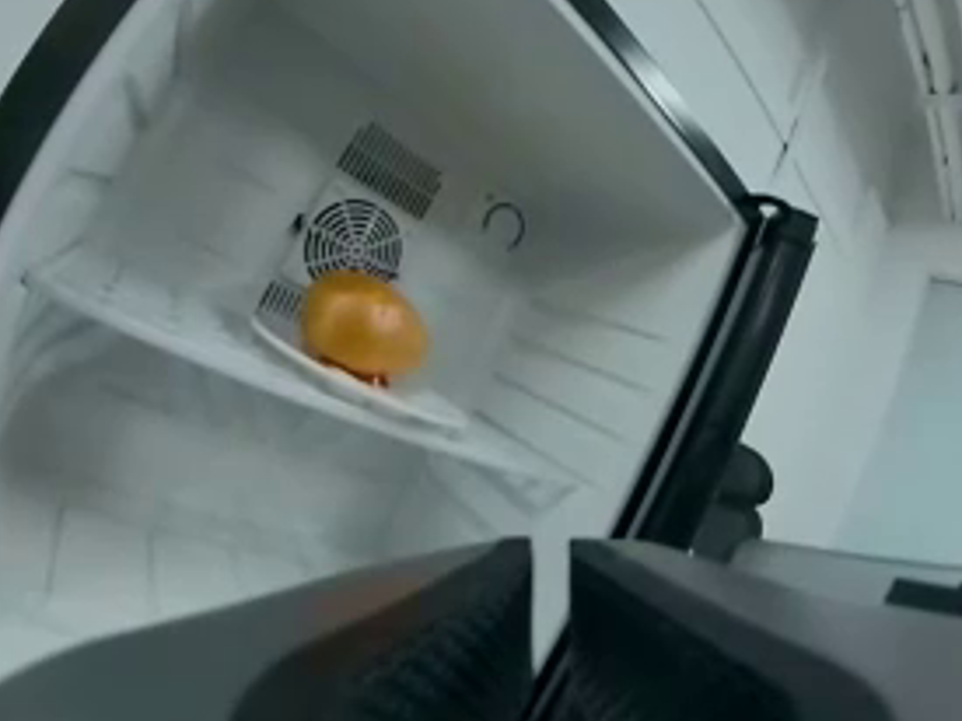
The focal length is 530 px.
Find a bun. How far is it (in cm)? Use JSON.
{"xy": [362, 323], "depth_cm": 30.4}
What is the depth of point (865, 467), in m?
2.429
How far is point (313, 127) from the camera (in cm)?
37.7
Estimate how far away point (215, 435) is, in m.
0.360
